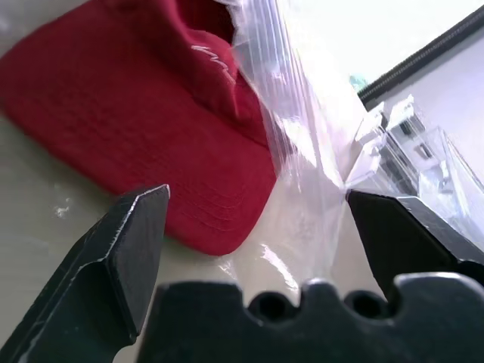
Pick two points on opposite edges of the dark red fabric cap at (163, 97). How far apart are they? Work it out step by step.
Physical size: about 15.1 cm
Edge pixels: (53, 21), (274, 174)
Size in the image = sqrt((274 - 53)^2 + (174 - 21)^2) = 269 px
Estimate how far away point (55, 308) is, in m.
0.050
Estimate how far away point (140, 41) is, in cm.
16.3
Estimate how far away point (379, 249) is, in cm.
8.3
